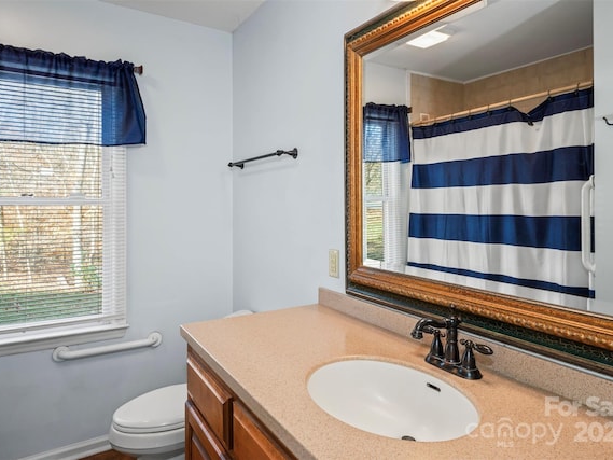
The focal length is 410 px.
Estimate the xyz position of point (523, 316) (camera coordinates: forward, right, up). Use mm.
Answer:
(1001, 537, -214)

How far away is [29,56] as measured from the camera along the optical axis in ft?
6.66

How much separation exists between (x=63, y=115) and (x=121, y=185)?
0.45m

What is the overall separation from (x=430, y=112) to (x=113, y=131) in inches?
67.7

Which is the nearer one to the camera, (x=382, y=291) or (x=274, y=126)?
(x=382, y=291)

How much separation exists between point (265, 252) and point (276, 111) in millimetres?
773

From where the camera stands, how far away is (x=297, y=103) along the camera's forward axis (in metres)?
1.97

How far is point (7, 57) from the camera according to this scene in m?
1.98

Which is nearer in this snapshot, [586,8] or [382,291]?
[586,8]

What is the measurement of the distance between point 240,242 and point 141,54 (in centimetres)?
125

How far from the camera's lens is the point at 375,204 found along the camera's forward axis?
152 centimetres

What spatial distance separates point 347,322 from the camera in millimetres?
1511

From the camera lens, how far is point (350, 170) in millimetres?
1615

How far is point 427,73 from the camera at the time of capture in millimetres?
1283

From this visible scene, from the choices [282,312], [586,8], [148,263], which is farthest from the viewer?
[148,263]

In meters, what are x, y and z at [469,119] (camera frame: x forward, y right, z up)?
(1.16, 0.47, 0.32)

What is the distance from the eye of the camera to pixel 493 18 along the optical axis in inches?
43.7

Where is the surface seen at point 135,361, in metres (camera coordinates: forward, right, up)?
(2.40, -1.01, -0.77)

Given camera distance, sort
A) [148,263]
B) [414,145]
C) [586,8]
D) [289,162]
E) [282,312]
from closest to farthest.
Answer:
1. [586,8]
2. [414,145]
3. [282,312]
4. [289,162]
5. [148,263]

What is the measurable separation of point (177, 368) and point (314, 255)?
1292 millimetres

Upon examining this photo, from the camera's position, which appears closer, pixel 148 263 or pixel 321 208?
pixel 321 208

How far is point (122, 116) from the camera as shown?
2229mm

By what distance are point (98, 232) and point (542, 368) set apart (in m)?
2.18
